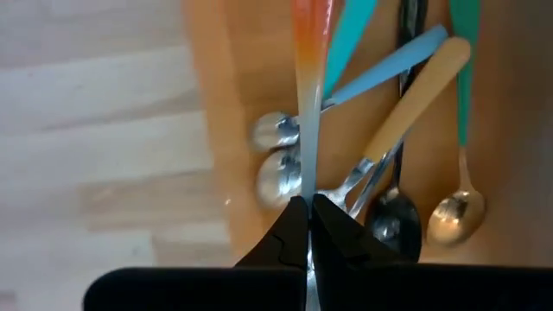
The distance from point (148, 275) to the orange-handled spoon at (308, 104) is 8.2 centimeters.
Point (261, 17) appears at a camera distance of 19.3 centimeters.
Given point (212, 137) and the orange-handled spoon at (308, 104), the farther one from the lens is point (212, 137).
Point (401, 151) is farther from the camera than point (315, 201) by 11.1 centimeters.
